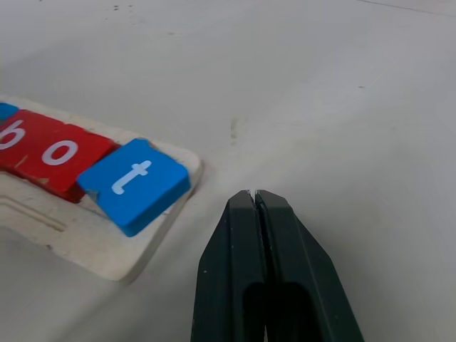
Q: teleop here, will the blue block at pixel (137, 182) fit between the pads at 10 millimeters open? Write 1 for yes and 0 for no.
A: 0
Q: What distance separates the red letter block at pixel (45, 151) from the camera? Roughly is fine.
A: About 117 millimeters
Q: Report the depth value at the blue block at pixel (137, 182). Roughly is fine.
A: About 102 millimeters
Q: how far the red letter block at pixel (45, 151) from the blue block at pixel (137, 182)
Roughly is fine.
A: About 48 millimeters
